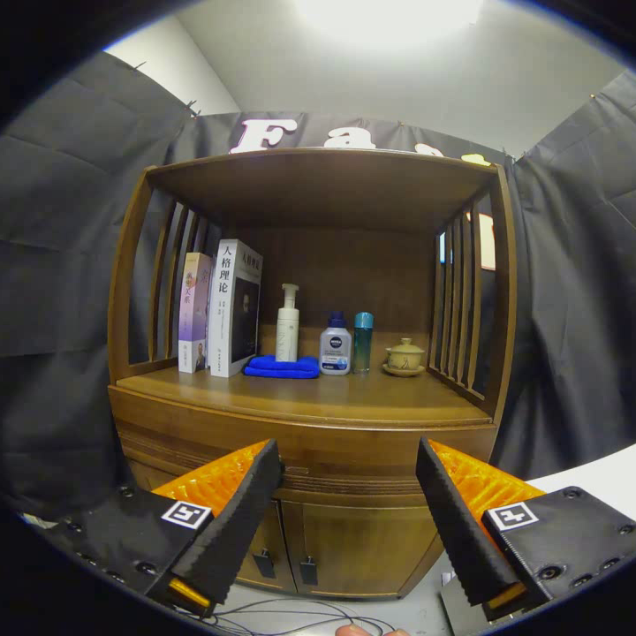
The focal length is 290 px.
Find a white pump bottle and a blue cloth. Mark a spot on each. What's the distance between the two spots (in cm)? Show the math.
White pump bottle: at (288, 314), depth ≈ 57.0 cm
Blue cloth: at (264, 367), depth ≈ 50.8 cm
Difference across the image ≈ 11.9 cm
Depth difference = 57.0 − 50.8 = 6.2 cm
Straight-line distance = √(difference across the image² + depth difference²) = √(11.9² + 6.2²) = 13.4 cm
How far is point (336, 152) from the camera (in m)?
0.324
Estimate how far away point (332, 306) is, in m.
0.678
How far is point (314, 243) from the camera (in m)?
0.674
